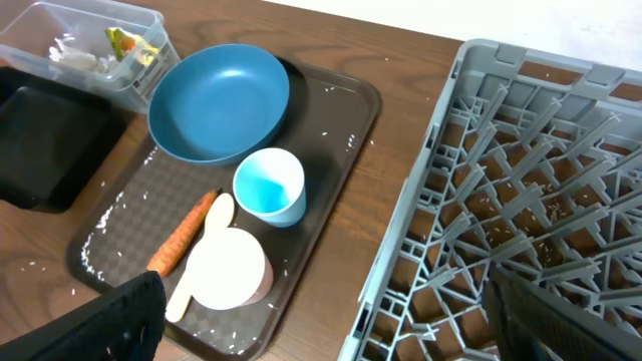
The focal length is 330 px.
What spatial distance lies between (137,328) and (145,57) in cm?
47.6

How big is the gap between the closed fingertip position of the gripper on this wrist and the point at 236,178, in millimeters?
267

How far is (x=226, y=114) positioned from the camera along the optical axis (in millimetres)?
490

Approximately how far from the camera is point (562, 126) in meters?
0.403

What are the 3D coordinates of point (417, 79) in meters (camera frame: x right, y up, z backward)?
(0.148, 0.147, -0.480)

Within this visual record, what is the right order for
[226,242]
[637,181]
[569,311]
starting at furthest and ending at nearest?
1. [637,181]
2. [226,242]
3. [569,311]

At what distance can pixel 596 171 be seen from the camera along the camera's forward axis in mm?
328

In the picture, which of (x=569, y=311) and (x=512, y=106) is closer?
(x=569, y=311)

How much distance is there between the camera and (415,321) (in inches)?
13.39

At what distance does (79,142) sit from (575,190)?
26.65 inches

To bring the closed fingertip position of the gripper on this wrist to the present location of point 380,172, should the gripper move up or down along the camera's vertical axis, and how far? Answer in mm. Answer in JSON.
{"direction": "up", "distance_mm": 43}

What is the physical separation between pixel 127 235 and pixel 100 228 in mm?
44

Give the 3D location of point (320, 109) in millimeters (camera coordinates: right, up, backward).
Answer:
(4, 101, -476)

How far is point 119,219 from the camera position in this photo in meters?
0.440

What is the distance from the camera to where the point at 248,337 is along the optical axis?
1.173ft

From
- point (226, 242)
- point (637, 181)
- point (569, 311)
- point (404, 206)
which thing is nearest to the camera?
point (569, 311)

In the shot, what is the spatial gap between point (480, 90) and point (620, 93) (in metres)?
0.141

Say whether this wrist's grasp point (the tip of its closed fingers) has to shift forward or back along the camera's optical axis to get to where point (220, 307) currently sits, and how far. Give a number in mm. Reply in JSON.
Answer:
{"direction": "forward", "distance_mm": 205}

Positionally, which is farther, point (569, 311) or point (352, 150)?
point (352, 150)

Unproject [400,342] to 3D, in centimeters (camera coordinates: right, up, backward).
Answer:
(8.5, -16.7, -33.1)

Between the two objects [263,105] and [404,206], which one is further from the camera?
[263,105]

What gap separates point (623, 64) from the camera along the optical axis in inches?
17.04

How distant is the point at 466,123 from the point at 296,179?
23.5cm

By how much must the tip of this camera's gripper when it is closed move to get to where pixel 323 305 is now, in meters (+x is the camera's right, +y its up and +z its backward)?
(0.007, -0.108, -0.272)

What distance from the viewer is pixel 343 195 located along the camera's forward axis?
0.419 meters

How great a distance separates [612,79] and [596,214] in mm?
147

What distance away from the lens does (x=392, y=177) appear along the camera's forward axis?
420 millimetres
